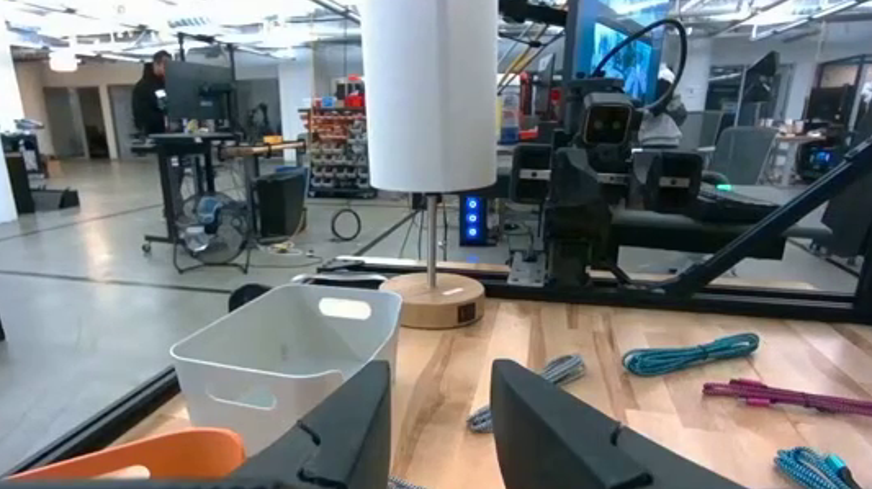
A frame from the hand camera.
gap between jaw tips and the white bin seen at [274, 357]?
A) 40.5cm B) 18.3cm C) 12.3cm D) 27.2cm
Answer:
A
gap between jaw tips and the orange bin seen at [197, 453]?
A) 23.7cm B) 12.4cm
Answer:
A
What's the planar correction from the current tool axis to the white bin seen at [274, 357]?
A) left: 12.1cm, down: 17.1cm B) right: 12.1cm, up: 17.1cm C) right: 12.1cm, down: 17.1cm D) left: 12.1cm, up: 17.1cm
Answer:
A
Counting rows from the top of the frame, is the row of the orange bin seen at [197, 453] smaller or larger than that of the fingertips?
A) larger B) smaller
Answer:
A
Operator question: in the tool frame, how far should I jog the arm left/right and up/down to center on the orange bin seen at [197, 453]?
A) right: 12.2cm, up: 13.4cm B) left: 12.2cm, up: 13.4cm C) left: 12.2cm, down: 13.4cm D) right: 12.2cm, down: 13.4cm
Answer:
C
